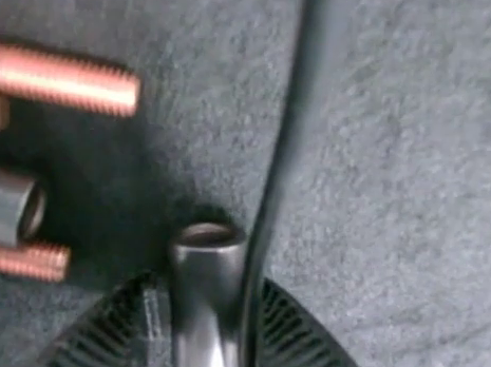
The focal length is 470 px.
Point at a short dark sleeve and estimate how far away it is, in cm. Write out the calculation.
Location: (207, 309)
Edges: (172, 300), (238, 305)
Size in the image = √((238 - 172)² + (305 - 300)²) = 66 px
True size ≈ 1.5 cm
Depth = focal length · true size / size in the image = 470 · 1.5 / 66 = 10.7 cm
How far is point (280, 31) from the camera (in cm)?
9.7
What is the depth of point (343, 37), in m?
0.097
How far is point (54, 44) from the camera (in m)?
0.099
